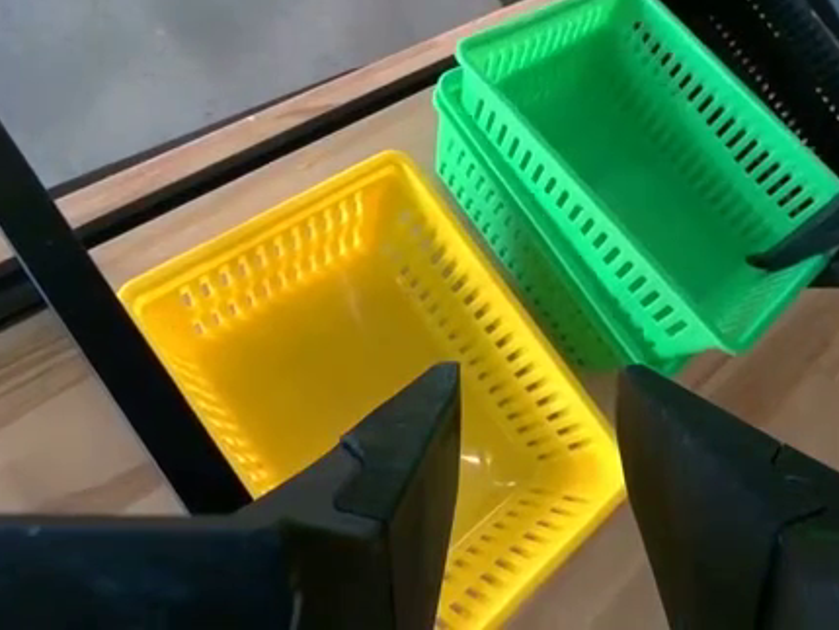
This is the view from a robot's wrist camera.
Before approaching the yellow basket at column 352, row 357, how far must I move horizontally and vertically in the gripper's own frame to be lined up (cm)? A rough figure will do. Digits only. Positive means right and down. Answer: -7, 6
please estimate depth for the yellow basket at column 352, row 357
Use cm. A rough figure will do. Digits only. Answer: 27
